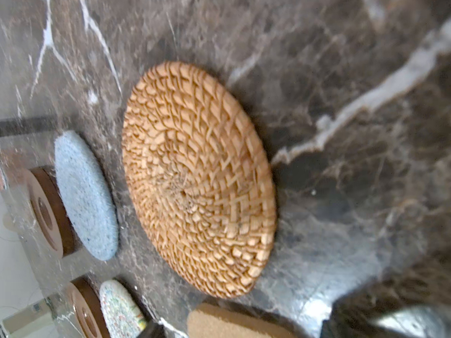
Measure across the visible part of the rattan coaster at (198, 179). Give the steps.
Actual size ≈ 10.2 cm
Edges: (160, 64), (239, 295)
Size in the image = √((239 - 160)² + (295 - 64)²) = 244 px
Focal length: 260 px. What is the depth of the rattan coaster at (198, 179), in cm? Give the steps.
Depth = focal length × actual size / size in the image = 260 × 10.2 / 244 = 10.9 cm
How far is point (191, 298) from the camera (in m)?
0.160
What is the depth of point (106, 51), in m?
0.144
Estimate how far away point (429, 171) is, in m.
0.065
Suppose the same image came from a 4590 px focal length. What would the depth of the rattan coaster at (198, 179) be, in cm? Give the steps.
Depth = focal length × actual size / size in the image = 4590 × 10.2 / 244 = 191.9 cm
